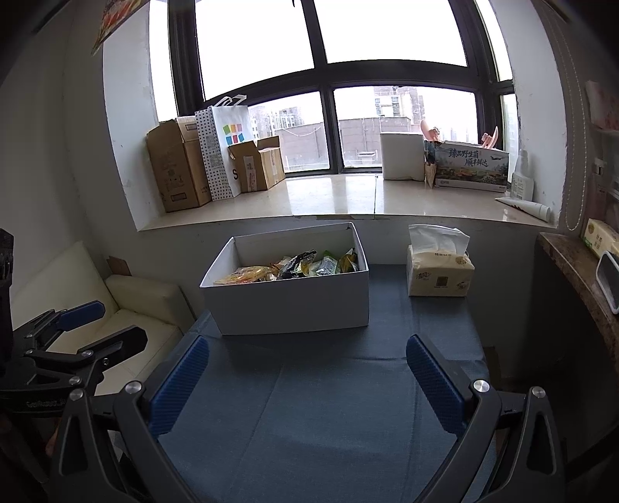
(1) Who is nearer to the camera, the surface at x=171, y=324 or the surface at x=415, y=346? Return JSON.
Solution: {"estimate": "surface at x=415, y=346"}
(2) Camera-to-surface at x=436, y=331 range, in centimeters? Return JSON.
Solution: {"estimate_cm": 36.6}
(3) Report the depth value at the surface at x=241, y=193. (Unit: centimeters) Return JSON.
Solution: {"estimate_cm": 93.5}
(4) Give me the depth of the surface at x=382, y=412. (Unit: centimeters) Return JSON.
Solution: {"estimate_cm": 26.9}
(5) Estimate how far from the lens the surface at x=390, y=146 is. (Unit: centimeters) Return JSON.
Solution: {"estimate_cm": 73.6}
(6) depth of the surface at x=337, y=210
(Unit: centimeters) Return JSON.
Solution: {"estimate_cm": 58.0}
